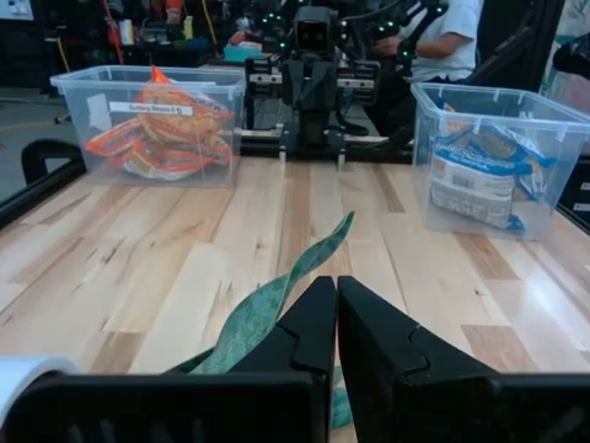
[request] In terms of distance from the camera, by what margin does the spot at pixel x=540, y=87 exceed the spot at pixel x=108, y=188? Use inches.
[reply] Approximately 4.1 inches
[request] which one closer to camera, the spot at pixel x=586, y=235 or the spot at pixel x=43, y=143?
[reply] The spot at pixel x=586, y=235
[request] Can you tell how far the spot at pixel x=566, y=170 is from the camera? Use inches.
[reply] Approximately 17.5 inches
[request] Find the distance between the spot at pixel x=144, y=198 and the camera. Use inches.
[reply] Approximately 21.9 inches
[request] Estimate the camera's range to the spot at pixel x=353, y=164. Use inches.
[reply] Approximately 28.6 inches
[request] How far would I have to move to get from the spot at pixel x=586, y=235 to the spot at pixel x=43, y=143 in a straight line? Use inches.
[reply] Approximately 31.3 inches
